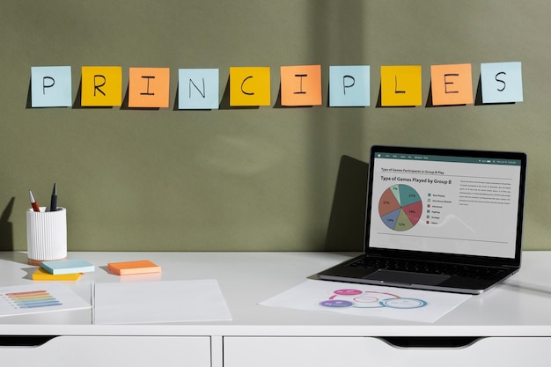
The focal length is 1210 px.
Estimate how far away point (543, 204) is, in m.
2.31
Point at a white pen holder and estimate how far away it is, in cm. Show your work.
Location: (46, 235)
Opposite edges: (39, 264), (49, 211)
Size in pixels = √((49 - 39)² + (264 - 211)²) = 54 px
Actual size ≈ 9.8 cm
Distance = focal length · actual size / size in pixels = 1210 · 9.8 / 54 = 219.6 cm
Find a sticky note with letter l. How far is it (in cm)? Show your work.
Location: (401, 85)
Opposite edges: (391, 65), (411, 105)
Size in pixels = √((411 - 391)² + (105 - 65)²) = 45 px
Actual size ≈ 8.5 cm
Distance = focal length · actual size / size in pixels = 1210 · 8.5 / 45 = 228.6 cm
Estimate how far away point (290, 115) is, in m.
2.31
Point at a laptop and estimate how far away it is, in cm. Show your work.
Location: (439, 219)
Opposite edges: (318, 274), (524, 191)
Size in pixels = √((524 - 318)² + (274 - 191)²) = 222 px
Actual size ≈ 40.1 cm
Distance = focal length · actual size / size in pixels = 1210 · 40.1 / 222 = 218.6 cm
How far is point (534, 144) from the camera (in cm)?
230.0
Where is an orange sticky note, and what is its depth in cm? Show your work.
Location: (301, 85)
Opposite edges: (286, 105), (316, 65)
Size in pixels = √((316 - 286)² + (105 - 65)²) = 50 px
Actual size ≈ 9.5 cm
Distance = focal length · actual size / size in pixels = 1210 · 9.5 / 50 = 229.9 cm
